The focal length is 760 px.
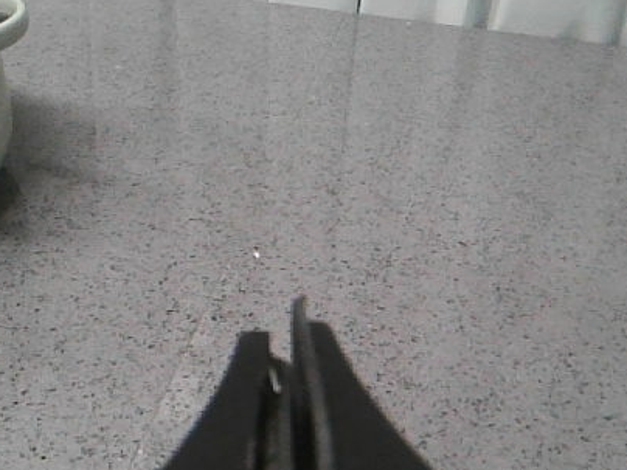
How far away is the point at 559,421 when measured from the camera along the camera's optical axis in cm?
34.4

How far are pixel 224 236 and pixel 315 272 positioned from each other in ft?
0.189

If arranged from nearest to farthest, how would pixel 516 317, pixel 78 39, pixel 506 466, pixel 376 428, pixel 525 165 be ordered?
pixel 376 428, pixel 506 466, pixel 516 317, pixel 525 165, pixel 78 39

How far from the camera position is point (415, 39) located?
0.693 meters

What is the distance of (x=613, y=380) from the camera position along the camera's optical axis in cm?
36.7

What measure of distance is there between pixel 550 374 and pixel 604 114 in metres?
0.301

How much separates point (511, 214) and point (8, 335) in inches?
11.53

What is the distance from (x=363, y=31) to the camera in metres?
0.701

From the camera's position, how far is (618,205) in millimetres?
490

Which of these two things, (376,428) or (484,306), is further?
(484,306)

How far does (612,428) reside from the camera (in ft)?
1.128

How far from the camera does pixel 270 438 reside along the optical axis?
0.291 ft

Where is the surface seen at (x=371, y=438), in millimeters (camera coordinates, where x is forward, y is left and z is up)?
(84, -6, -22)

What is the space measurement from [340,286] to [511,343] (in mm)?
88

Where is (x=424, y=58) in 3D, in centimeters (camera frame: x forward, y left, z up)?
(66.0, -9.6, 15.4)

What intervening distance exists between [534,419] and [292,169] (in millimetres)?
221

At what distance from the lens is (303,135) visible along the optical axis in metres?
0.531

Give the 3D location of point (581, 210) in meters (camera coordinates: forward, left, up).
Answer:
(0.482, -0.164, 0.016)

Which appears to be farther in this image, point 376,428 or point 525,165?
point 525,165

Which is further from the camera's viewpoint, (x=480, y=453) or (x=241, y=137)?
(x=241, y=137)

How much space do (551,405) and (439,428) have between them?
0.055 meters

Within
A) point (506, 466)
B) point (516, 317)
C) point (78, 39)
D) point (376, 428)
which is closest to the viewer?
point (376, 428)

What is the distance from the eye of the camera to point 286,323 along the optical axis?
377mm
